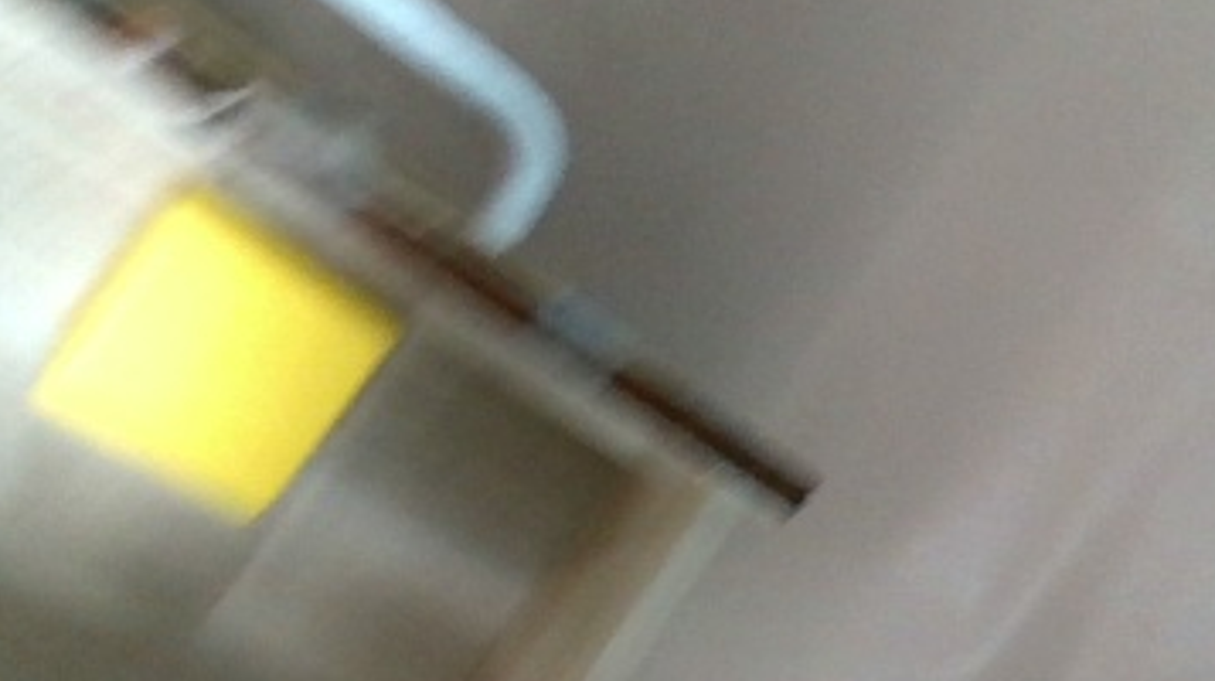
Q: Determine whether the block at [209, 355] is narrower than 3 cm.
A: no
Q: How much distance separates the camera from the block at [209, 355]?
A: It's about 10.5 in away.
